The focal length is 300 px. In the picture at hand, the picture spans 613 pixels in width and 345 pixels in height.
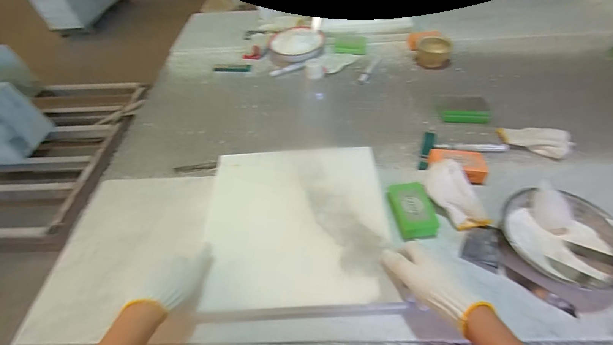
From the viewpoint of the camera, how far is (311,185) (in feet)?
1.825

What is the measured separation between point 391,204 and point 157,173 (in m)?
0.479

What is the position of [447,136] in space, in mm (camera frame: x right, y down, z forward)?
(316, -79, 680)

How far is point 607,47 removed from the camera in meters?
0.849

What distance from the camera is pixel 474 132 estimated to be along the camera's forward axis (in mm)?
679

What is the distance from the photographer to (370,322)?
419 mm

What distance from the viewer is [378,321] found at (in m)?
0.417

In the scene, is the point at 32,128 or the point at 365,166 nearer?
the point at 365,166

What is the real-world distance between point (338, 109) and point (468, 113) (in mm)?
293

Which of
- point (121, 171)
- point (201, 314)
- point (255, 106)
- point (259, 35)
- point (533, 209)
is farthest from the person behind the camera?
point (259, 35)

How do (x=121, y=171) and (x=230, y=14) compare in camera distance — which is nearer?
(x=121, y=171)

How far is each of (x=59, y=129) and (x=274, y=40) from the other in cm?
152.1

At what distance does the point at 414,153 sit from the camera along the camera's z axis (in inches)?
25.17

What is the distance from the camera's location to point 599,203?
1.770 ft

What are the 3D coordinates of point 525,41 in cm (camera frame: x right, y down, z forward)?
(66.9, -40.0, 92.9)

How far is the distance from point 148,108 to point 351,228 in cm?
59.3

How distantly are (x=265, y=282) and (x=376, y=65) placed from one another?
2.150 feet

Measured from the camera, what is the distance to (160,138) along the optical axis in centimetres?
69.3

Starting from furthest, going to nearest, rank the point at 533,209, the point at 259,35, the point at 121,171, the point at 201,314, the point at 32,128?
the point at 32,128 → the point at 259,35 → the point at 121,171 → the point at 533,209 → the point at 201,314

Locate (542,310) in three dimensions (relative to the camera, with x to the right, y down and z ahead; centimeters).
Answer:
(32.3, 18.9, 41.7)

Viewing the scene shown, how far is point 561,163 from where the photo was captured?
0.589 meters

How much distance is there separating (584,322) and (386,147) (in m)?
0.409

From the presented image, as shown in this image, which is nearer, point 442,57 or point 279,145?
point 279,145
